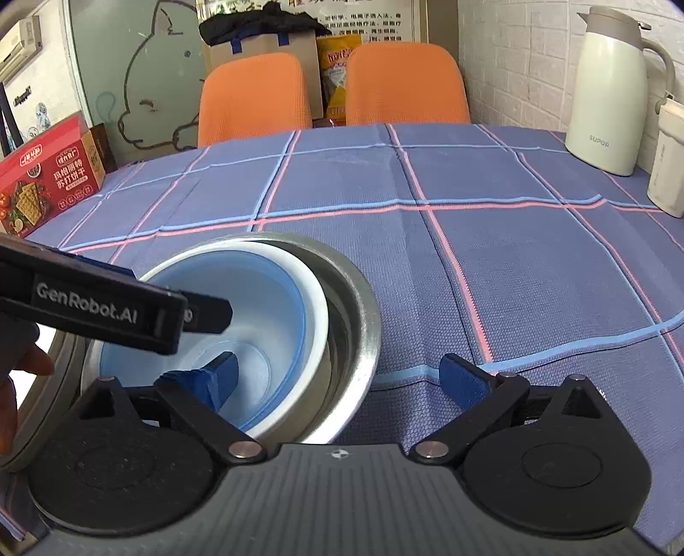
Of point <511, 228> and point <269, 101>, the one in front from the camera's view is point <511, 228>.
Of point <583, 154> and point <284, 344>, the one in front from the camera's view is point <284, 344>.
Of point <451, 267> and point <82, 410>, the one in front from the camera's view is point <82, 410>.
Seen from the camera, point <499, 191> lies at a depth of 29 centimeters.
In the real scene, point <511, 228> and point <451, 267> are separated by 8 centimeters, point to point.
